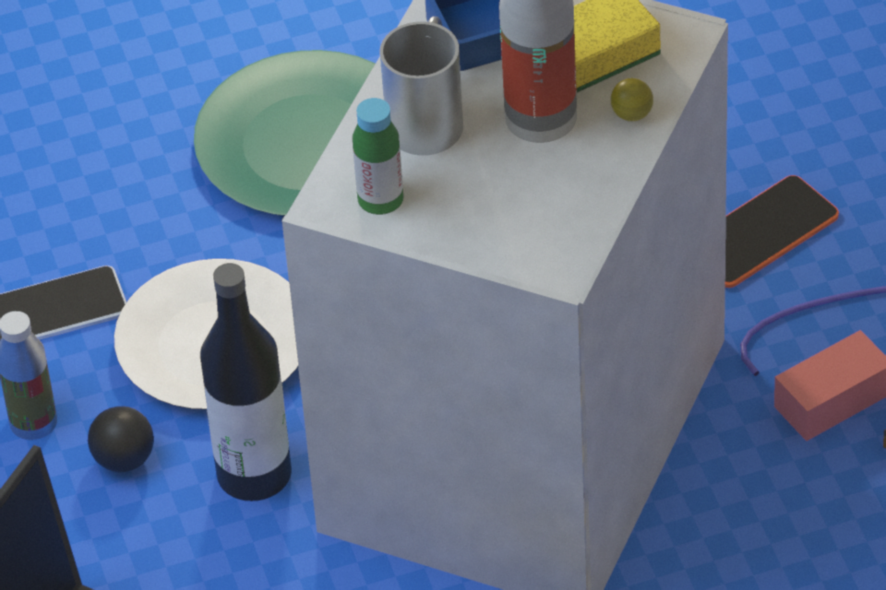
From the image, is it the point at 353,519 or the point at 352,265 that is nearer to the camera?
the point at 352,265

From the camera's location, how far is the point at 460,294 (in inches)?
143.78

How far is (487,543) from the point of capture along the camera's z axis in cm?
392.2

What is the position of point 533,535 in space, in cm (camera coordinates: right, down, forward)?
(8.7, 23.0, 388.1)

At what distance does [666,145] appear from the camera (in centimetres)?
372.5

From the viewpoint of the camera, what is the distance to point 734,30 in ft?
14.62

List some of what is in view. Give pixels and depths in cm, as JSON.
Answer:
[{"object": "phone", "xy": [772, 226], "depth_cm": 425.5}, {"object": "sponge", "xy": [612, 39], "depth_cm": 375.5}]

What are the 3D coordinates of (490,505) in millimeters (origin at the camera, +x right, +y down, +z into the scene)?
(45, 201, 3874)

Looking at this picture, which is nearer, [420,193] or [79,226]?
[420,193]

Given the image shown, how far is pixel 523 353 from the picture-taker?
3678 mm

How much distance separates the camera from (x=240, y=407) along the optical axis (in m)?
3.94

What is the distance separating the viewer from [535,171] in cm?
370.5

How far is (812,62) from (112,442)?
918 millimetres

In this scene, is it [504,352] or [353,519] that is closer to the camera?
[504,352]

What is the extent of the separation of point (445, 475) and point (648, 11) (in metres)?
0.48

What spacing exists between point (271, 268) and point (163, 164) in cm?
19.6

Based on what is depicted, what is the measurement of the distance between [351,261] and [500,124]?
19.7cm

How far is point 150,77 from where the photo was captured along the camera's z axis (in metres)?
4.45
